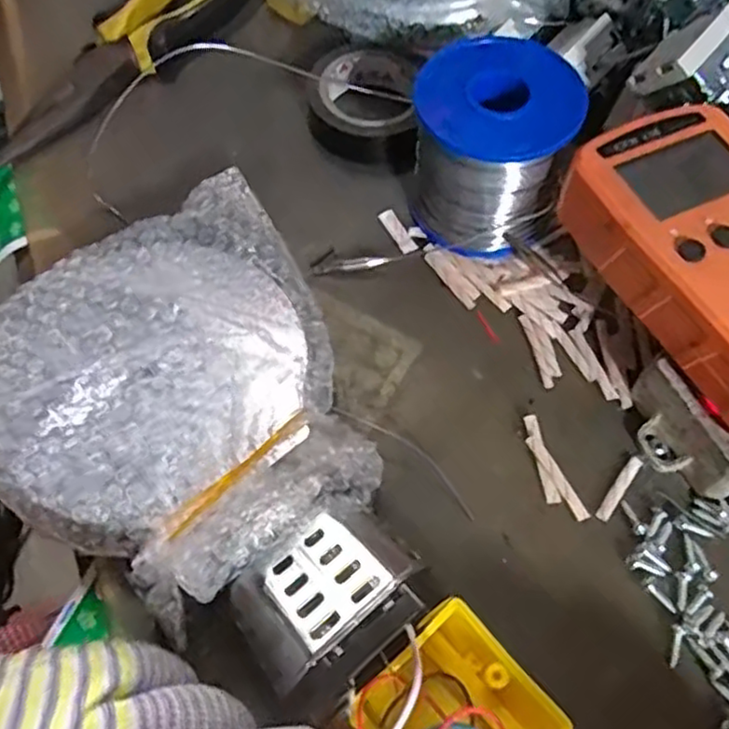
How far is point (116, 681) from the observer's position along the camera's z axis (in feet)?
0.58

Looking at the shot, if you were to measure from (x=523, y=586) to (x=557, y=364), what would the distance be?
0.298ft

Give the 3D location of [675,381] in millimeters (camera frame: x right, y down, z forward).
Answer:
(111, 6, 246)

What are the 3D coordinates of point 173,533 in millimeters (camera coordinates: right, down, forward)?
(-62, 55, 223)

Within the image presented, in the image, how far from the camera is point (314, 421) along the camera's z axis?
24.4 cm

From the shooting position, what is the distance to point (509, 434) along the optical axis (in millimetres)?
273

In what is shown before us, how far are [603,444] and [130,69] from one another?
11.27 inches

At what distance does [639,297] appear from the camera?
24.3cm

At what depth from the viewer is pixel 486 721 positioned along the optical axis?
20.0cm

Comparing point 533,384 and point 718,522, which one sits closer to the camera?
point 718,522

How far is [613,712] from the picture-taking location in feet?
0.75

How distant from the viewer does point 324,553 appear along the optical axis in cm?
20.6

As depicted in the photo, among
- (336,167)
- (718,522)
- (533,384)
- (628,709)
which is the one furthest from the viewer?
(336,167)

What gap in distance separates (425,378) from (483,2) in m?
0.19

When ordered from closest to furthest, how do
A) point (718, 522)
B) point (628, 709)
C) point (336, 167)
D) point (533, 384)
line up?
point (628, 709) < point (718, 522) < point (533, 384) < point (336, 167)

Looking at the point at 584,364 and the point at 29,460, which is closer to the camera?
the point at 29,460

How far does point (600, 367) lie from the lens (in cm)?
28.2

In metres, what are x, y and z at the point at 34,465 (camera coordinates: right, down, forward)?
(-0.113, 0.035, 0.236)

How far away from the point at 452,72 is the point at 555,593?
0.20 meters

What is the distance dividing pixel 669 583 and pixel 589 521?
33 millimetres

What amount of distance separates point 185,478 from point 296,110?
204 millimetres

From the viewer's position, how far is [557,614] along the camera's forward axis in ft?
0.79
